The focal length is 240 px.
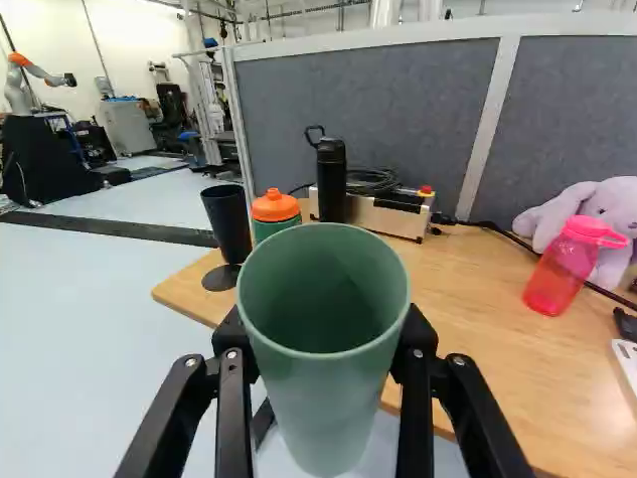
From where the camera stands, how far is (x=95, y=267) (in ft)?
5.59

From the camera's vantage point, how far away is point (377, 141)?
74.6 cm

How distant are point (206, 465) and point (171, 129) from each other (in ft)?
20.48

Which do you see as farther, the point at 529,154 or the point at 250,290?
the point at 529,154

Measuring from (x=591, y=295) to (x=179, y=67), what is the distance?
7.52 m

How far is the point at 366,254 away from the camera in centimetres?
12.5

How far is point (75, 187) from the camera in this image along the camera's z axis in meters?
3.16

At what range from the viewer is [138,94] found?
5.17 meters

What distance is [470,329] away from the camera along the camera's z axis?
37.3cm

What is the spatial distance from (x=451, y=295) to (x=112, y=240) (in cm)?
254.6

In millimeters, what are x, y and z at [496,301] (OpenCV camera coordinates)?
(329, 115, 423)

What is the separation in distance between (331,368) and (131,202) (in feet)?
11.55

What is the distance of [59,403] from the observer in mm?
892

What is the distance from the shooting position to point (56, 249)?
6.391 ft

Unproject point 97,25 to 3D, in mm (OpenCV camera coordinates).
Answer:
(-3880, -3744, 4267)

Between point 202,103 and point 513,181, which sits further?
point 202,103

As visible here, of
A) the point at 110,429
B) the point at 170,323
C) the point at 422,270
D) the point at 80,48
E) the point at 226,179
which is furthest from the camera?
the point at 80,48

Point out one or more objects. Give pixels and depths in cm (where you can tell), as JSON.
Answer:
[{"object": "pink bottle", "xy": [568, 267], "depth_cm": 34.8}, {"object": "wooden table", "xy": [479, 330], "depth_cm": 37.1}, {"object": "dark cup", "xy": [229, 223], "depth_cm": 47.8}, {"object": "green cup", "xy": [322, 394], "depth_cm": 8.9}, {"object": "black bottle", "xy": [331, 178], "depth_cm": 55.4}, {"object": "plush toy", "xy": [607, 214]}]
